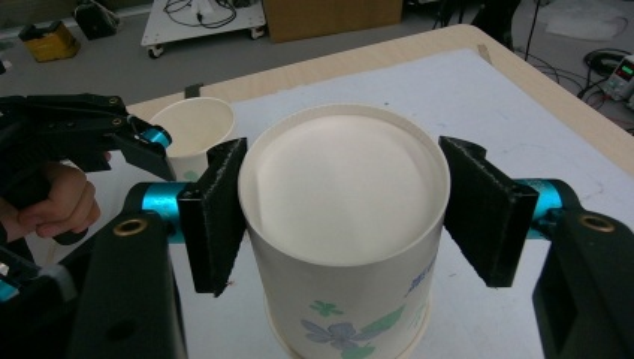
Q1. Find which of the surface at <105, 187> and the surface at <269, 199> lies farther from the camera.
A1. The surface at <105, 187>

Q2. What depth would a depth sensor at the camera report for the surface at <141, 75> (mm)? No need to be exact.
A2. 1704 mm

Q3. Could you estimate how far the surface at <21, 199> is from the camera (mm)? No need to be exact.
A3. 207 mm

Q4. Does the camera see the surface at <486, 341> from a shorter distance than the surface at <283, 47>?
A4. Yes

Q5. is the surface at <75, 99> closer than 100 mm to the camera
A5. No

